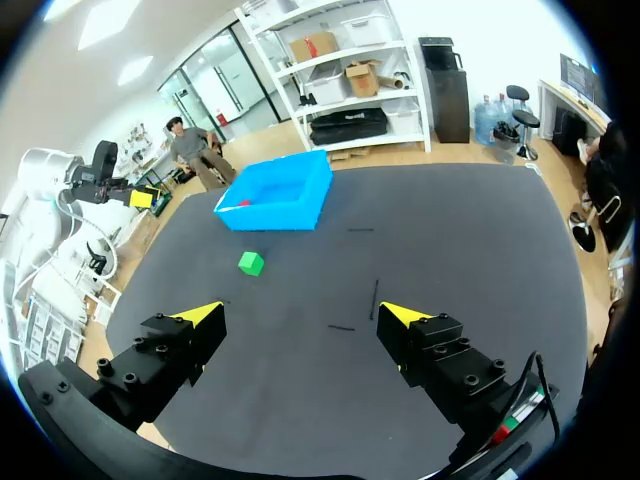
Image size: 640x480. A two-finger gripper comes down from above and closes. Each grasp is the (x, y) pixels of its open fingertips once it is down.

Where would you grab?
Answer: [[244, 280], [259, 252]]

